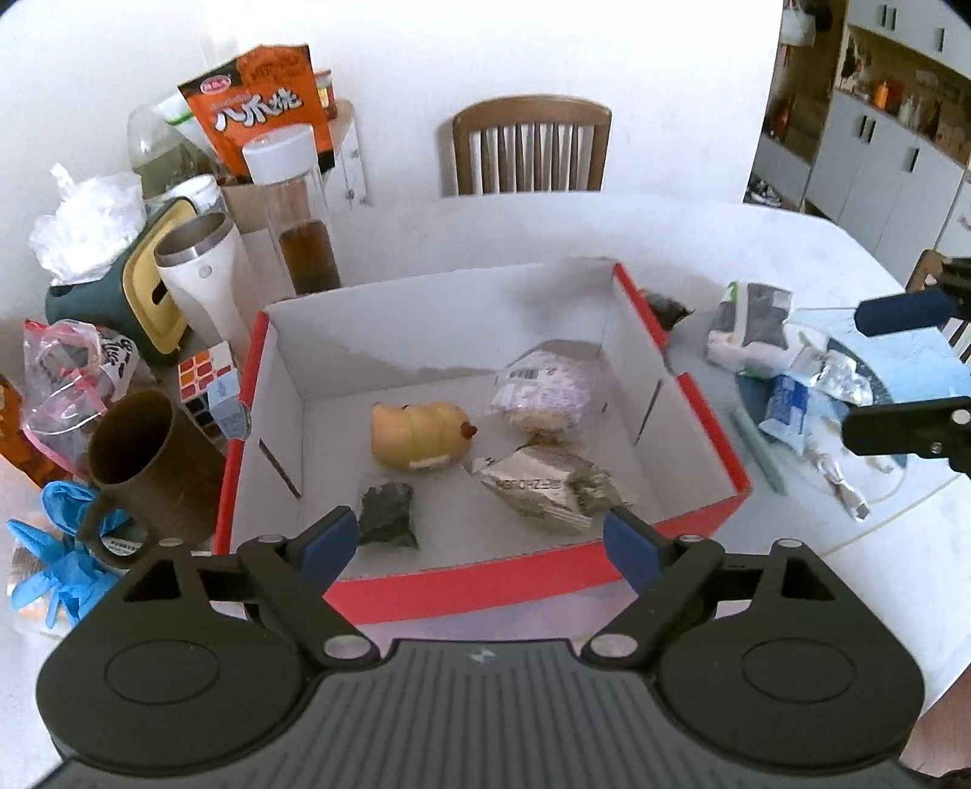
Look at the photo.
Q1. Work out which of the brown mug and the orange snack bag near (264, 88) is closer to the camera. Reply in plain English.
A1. The brown mug, by the look of it.

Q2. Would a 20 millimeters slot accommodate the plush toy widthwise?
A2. No.

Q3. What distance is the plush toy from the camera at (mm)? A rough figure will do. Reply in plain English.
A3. Roughly 310 millimeters.

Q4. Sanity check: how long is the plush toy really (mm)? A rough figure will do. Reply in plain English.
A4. 74 millimeters.

